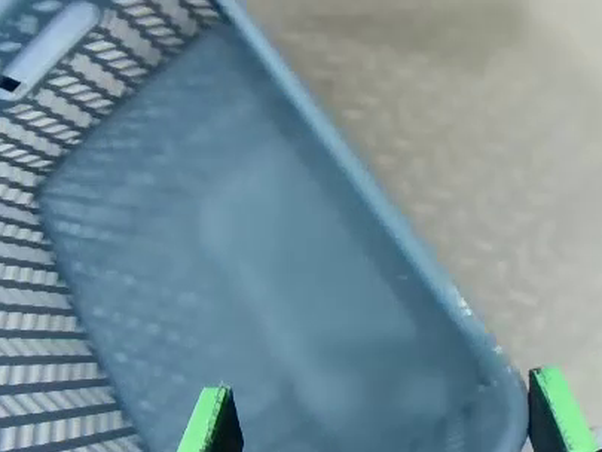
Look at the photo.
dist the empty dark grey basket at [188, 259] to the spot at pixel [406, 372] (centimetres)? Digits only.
14.6

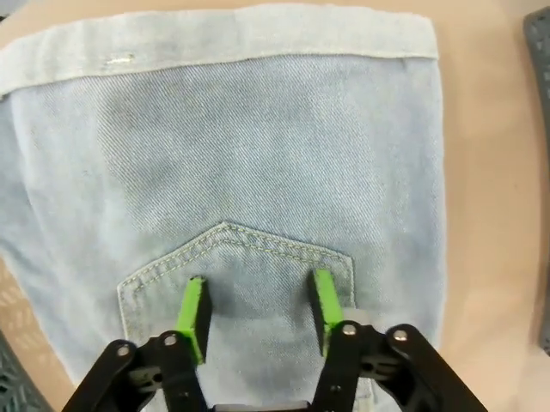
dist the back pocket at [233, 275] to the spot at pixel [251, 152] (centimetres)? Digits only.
5.6

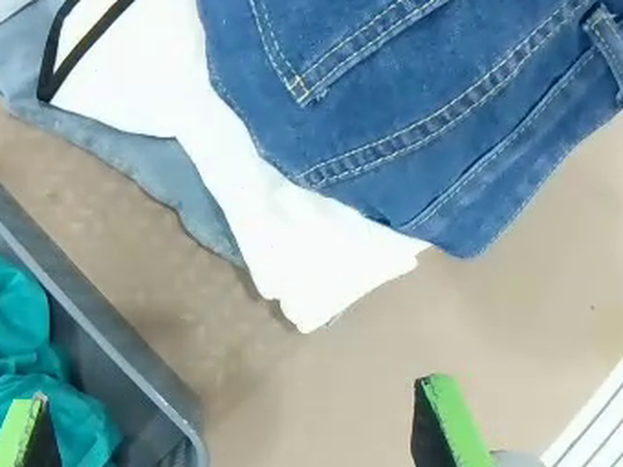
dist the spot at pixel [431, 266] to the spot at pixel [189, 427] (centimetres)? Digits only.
22.5

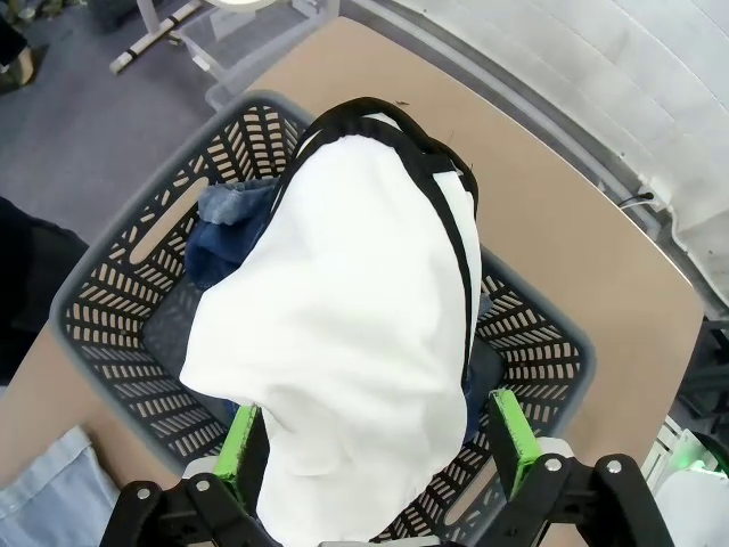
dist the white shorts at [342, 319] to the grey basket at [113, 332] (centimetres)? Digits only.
22.4

